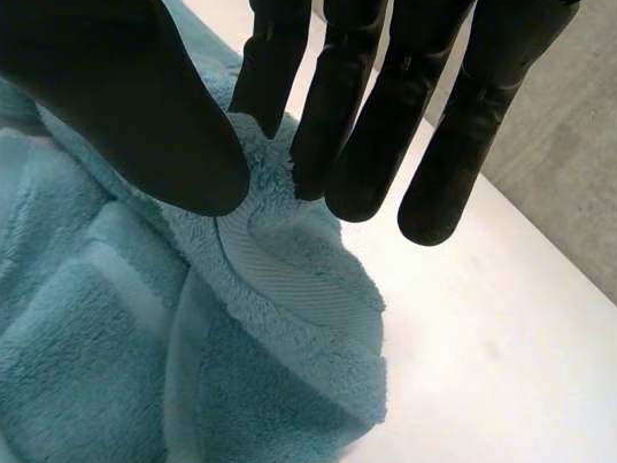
- Say how far point <558, 75> is from point <593, 31>.
[A] 10.9 cm
[B] 3.3 cm
[C] 1.8 cm
[D] 6.0 cm
- D
- Let me check the distance from point <572, 241> to point <538, 288>.
[A] 14.4 cm
[B] 3.9 cm
[C] 27.9 cm
[D] 7.5 cm
- A
- Identify whichever of point <538, 288> and point <573, 262> lies farther from the camera.
[A] point <573, 262>
[B] point <538, 288>
- A
- What's the camera's distance to point <558, 75>?
[A] 61.5 cm
[B] 111.2 cm
- A
- How far are point <527, 342> and point <573, 262> from each other?
[A] 53.7 cm
[B] 11.1 cm
[C] 24.5 cm
- C
- Which one's nearer, point <587, 339> or point <593, 31>?
[A] point <593, 31>
[B] point <587, 339>
- B
